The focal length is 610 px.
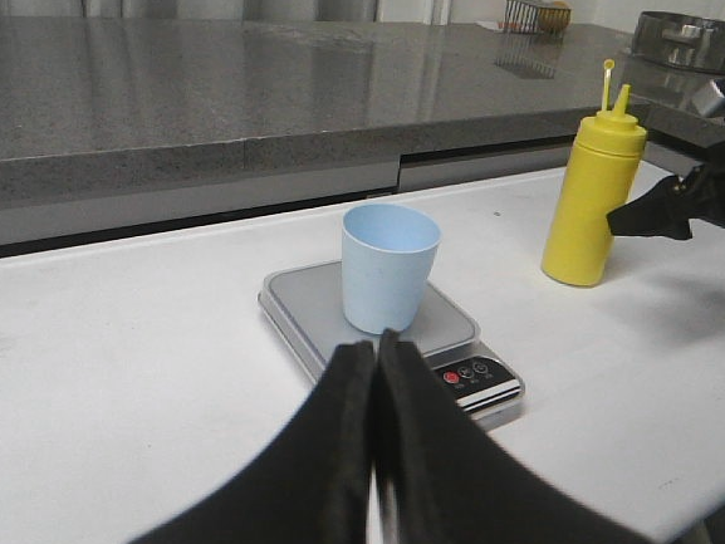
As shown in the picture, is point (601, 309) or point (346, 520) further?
point (601, 309)

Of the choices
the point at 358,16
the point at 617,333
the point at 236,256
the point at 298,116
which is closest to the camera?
the point at 617,333

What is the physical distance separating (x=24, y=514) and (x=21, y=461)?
4.0cm

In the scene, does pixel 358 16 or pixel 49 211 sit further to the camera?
pixel 358 16

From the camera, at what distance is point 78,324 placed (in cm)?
50.5

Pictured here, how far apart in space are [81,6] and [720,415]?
1099 millimetres

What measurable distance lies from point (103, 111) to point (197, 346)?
1.021 feet

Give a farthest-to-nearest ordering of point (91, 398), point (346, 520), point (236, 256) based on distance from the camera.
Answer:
point (236, 256) → point (91, 398) → point (346, 520)

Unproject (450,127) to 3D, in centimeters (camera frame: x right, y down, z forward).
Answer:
(11.2, -18.3, 77.2)

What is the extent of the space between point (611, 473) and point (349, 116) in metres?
0.482

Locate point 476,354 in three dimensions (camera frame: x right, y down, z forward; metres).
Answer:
(0.091, 0.066, 0.494)

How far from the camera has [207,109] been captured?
69.2 centimetres

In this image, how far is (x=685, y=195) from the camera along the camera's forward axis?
19.53 inches

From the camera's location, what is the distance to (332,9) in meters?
1.318

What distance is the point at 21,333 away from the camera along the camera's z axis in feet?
1.604

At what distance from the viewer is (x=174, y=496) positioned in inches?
14.95

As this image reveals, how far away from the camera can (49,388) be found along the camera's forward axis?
44.3 cm

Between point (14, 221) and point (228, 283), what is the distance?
0.650 feet

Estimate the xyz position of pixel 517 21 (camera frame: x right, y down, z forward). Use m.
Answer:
(0.366, -0.593, 1.435)

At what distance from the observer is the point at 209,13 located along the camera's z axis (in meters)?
1.193

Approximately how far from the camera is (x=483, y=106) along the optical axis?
840mm

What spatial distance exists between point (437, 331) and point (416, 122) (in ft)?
1.129

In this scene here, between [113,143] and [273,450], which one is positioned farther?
[113,143]
